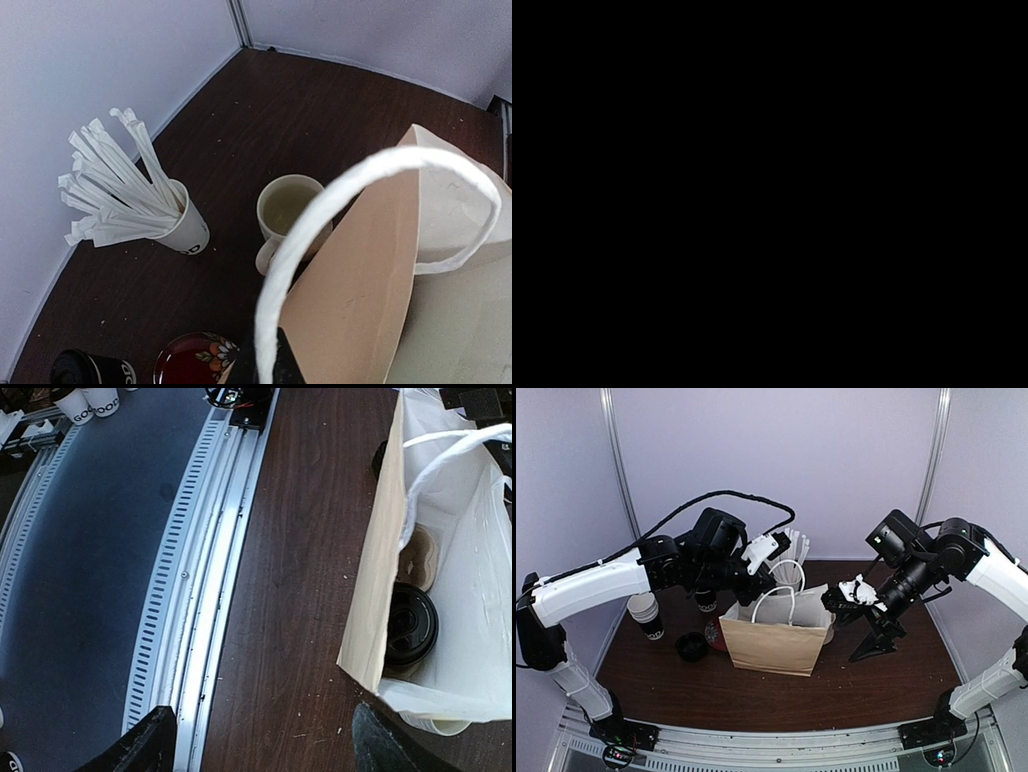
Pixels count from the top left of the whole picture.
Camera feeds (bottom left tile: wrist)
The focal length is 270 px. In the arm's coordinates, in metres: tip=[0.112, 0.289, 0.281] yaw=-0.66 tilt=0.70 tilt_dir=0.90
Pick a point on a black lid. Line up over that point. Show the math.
Black lid: at (410, 625)
Going straight down, the gripper lands at: (262, 674)
Gap right in the image ≈ 0.151 m
Gap up in the image ≈ 0.047 m
Image right, in the arm's axes = (cos(yaw), sin(yaw)) = (cos(-0.66), sin(-0.66)) = (0.790, -0.613)
Image up, in the arm's axes = (-sin(yaw), cos(yaw)) = (0.613, 0.790)
Move = gap right × image right + gap up × image up = 0.151 × (0.790, -0.613) + 0.047 × (0.613, 0.790) = (0.148, -0.055) m
New position = tip + move = (0.112, 0.289) + (0.148, -0.055) = (0.260, 0.234) m
Length of the move = √(0.148² + (-0.055)²) = 0.158 m
Lined up already (within 0.02 m)? 0.158 ≥ 0.02, so no
